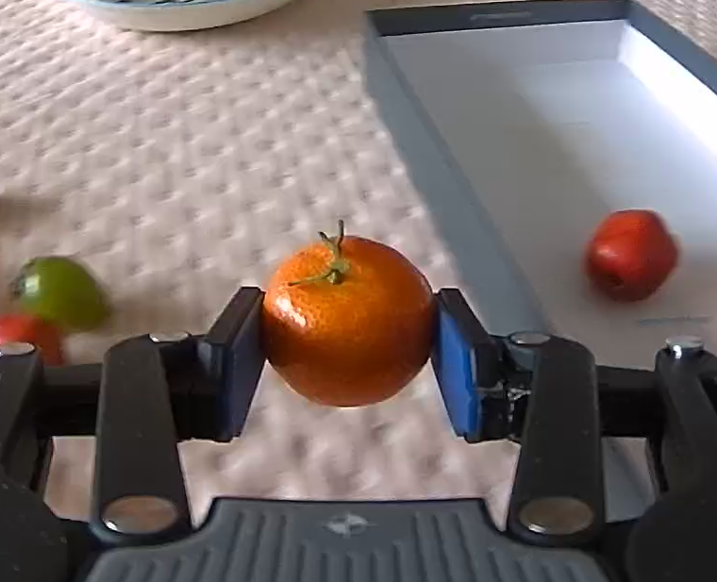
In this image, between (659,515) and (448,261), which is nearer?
(659,515)

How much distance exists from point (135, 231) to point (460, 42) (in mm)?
212

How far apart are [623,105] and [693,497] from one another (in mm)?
345

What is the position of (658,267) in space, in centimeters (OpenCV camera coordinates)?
(11.0, -0.5, 24.3)

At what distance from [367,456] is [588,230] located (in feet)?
0.461

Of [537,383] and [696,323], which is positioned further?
[696,323]

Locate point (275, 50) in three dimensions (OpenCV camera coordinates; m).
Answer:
(-0.050, -0.144, 0.404)

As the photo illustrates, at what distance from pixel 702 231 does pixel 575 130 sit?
0.091 m

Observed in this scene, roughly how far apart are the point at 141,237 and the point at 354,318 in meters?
0.171

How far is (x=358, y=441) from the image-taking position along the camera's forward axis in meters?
0.218

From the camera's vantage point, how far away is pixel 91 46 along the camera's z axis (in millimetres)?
403

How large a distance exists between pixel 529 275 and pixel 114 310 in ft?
0.518

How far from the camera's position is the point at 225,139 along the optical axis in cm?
33.4

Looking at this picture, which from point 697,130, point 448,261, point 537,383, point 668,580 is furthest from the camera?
point 697,130

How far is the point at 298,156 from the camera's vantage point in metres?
0.326

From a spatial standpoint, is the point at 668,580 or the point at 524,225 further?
the point at 524,225

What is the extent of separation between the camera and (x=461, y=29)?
37.5cm

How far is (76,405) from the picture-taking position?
0.312 feet

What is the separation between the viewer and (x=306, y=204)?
0.301 metres

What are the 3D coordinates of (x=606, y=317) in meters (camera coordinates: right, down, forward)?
(0.092, 0.012, 0.253)

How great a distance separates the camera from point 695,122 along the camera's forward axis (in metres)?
0.346

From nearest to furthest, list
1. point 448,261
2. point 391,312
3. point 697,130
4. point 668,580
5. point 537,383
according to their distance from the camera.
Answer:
point 668,580 → point 537,383 → point 391,312 → point 448,261 → point 697,130

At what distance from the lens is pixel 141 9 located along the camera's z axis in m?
0.379
